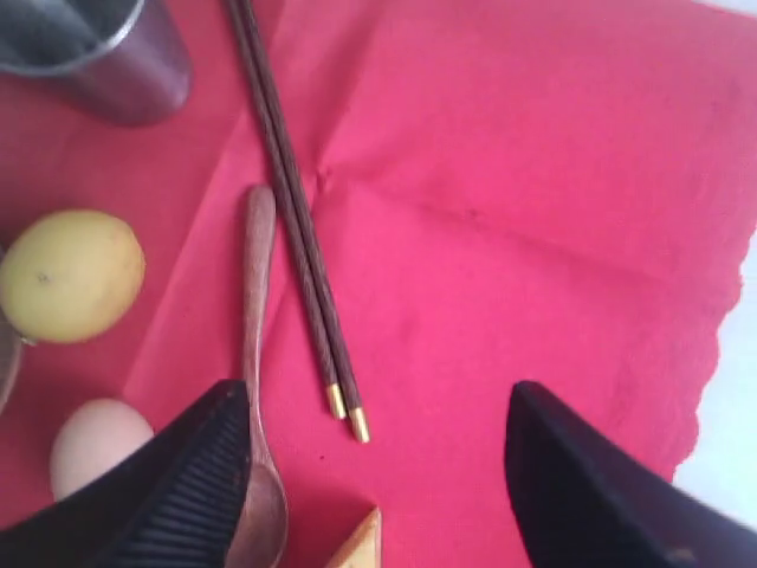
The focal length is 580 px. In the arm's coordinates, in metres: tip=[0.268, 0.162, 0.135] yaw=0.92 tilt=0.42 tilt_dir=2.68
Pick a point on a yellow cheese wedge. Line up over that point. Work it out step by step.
Yellow cheese wedge: at (361, 550)
Going straight down, the gripper lands at: (399, 352)
Gap right in the image ≈ -0.013 m
Gap up in the image ≈ -0.074 m
Image right, in the arm's axes = (cos(yaw), sin(yaw)) = (cos(0.92), sin(0.92)) = (0.606, 0.796)
Image up, in the arm's axes = (-sin(yaw), cos(yaw)) = (-0.796, 0.606)
Move = gap right × image right + gap up × image up = -0.013 × (0.606, 0.796) + (-0.074) × (-0.796, 0.606) = (0.051, -0.055) m
Goal = tip + move = (0.268, 0.162) + (0.051, -0.055) = (0.319, 0.107) m
Distance to move = √(0.051² + (-0.055)²) = 0.075 m
Already lined up (within 0.02 m)? 0.075 ≥ 0.02, so no
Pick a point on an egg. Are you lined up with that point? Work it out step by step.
Egg: at (107, 431)
Going straight down, the gripper lands at: (399, 352)
Gap right in the image ≈ -0.118 m
Gap up in the image ≈ -0.031 m
Image right, in the arm's axes = (cos(yaw), sin(yaw)) = (cos(0.92), sin(0.92)) = (0.606, 0.796)
Image up, in the arm's axes = (-sin(yaw), cos(yaw)) = (-0.796, 0.606)
Move = gap right × image right + gap up × image up = -0.118 × (0.606, 0.796) + (-0.031) × (-0.796, 0.606) = (-0.047, -0.113) m
Goal = tip + move = (0.268, 0.162) + (-0.047, -0.113) = (0.221, 0.049) m
Distance to move = √((-0.047)² + (-0.113)²) = 0.122 m
Lined up (within 0.02 m)? 0.122 ≥ 0.02, so no
